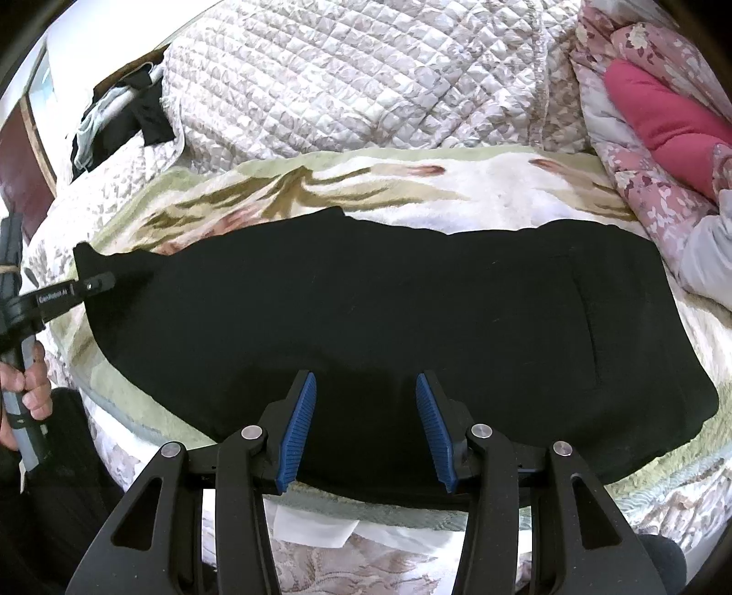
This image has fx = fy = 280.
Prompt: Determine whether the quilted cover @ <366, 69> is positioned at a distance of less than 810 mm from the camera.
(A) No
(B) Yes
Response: B

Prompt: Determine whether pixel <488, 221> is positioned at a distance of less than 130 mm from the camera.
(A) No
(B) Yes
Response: A

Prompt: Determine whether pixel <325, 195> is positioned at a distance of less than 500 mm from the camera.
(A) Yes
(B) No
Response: A

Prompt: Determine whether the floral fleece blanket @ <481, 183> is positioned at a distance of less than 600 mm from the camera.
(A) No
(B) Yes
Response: B

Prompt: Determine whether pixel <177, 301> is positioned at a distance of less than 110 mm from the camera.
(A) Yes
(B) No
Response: B

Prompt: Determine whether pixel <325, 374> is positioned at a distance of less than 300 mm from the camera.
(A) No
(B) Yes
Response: B

